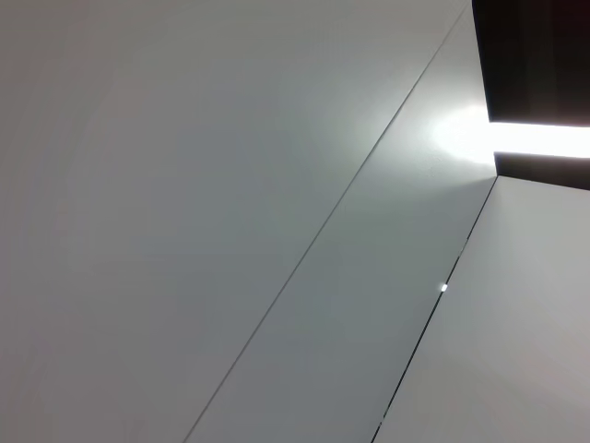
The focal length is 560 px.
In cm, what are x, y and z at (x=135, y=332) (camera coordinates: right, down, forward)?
(-11.3, 8.1, 41.9)

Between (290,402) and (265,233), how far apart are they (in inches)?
7.93

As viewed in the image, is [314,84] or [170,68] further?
[314,84]

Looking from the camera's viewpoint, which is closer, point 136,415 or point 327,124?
point 136,415

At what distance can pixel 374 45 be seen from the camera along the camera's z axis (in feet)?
1.964

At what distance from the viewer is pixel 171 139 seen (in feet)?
1.349

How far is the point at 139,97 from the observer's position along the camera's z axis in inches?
15.13

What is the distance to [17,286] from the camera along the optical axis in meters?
0.344

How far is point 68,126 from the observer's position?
1.146 ft

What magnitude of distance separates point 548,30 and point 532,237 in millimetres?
1192

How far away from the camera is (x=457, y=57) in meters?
0.766

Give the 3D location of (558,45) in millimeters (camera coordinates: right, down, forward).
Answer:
(862, -571, 1816)

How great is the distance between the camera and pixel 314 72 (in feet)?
1.727

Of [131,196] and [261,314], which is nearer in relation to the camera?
[131,196]

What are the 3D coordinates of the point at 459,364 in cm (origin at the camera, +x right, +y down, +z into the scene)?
(24.2, 19.9, 80.2)

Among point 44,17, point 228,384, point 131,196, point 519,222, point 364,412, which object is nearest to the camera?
point 44,17

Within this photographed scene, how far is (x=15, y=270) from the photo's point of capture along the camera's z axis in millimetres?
341

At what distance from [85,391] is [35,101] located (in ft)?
0.651

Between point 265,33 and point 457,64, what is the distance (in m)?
0.398

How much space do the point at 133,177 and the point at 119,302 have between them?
0.090 metres

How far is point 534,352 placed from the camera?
2.519 feet

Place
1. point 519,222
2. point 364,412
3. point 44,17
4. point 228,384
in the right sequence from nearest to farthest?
1. point 44,17
2. point 228,384
3. point 364,412
4. point 519,222

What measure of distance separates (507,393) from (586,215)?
12.53 inches
